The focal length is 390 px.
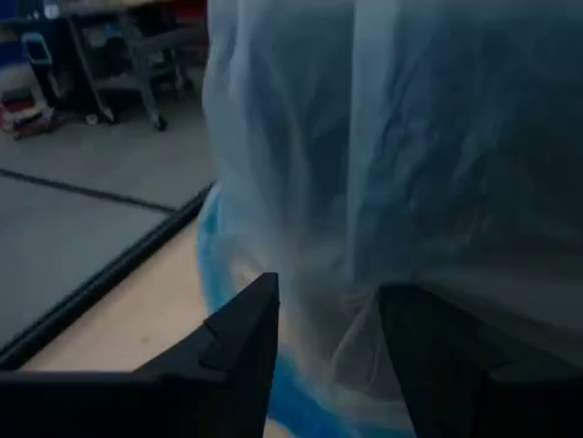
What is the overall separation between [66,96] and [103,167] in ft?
4.224

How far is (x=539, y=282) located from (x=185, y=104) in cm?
420.5

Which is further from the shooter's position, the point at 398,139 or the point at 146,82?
the point at 146,82

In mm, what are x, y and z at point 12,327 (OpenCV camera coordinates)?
(-1183, 462, 1665)

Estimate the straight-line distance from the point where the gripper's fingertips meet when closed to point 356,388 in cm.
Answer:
2.9

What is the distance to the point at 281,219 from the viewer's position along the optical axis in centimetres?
10.6

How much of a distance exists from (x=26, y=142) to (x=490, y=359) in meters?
4.208

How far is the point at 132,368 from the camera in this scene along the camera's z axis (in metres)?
0.369

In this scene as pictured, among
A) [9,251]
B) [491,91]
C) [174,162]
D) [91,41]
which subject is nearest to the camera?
[491,91]

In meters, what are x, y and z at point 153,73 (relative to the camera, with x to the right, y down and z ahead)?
(-1.249, -1.317, 3.576)

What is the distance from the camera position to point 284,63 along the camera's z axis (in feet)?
0.303

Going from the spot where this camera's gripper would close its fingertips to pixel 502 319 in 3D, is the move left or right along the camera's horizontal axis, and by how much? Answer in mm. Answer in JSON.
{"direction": "right", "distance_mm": 43}

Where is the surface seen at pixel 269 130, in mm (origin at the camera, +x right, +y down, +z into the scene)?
(-6, -22, 98)

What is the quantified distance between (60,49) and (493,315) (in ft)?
13.802

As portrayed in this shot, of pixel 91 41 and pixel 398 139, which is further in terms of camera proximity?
pixel 91 41

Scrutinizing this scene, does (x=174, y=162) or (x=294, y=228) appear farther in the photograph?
(x=174, y=162)

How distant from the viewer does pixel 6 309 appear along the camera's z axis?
1.760m

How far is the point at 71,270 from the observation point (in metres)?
1.955

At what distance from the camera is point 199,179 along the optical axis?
2650 millimetres

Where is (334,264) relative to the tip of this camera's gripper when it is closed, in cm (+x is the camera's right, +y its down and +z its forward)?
(0.0, -0.8, -0.6)

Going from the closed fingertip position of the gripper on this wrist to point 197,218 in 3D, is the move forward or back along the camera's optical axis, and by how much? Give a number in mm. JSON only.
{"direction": "forward", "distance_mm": 467}

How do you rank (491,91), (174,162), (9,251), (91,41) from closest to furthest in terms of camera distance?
1. (491,91)
2. (9,251)
3. (174,162)
4. (91,41)

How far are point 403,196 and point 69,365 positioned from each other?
401mm

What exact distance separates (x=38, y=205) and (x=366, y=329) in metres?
2.952

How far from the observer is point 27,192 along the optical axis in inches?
106.41

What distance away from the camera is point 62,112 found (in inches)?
149.36

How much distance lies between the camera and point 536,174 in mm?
87
